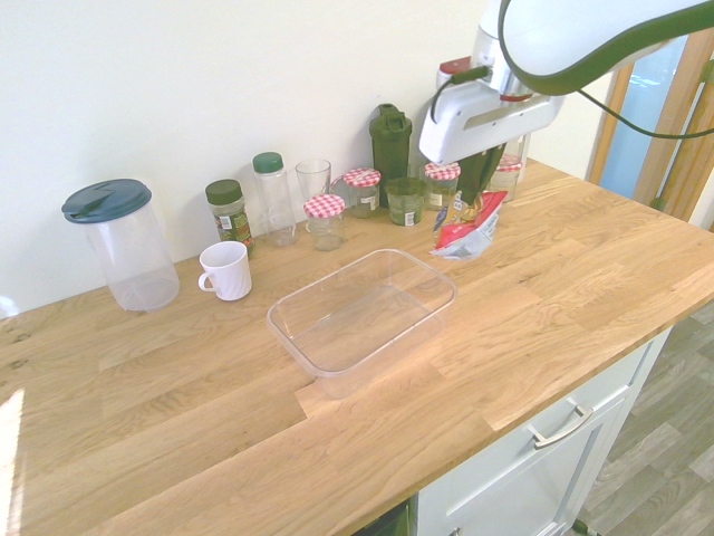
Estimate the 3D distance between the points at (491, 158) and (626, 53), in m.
0.27
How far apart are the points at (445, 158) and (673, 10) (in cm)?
25.1
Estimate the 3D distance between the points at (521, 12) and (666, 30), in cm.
9.3
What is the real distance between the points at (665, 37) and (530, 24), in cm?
8.5
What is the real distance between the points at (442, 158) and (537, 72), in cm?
16.9
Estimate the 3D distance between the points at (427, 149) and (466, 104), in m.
0.06
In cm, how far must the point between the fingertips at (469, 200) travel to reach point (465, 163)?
6.7
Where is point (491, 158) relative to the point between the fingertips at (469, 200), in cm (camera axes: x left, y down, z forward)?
-1.3, -4.4, -6.0
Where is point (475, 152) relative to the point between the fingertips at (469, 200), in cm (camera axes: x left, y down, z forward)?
1.3, -4.6, -8.3
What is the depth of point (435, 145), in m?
0.49
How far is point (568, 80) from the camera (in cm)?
32.8
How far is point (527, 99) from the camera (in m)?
0.49
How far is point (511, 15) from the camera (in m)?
0.33
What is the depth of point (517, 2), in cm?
32.2
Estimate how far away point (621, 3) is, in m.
0.28
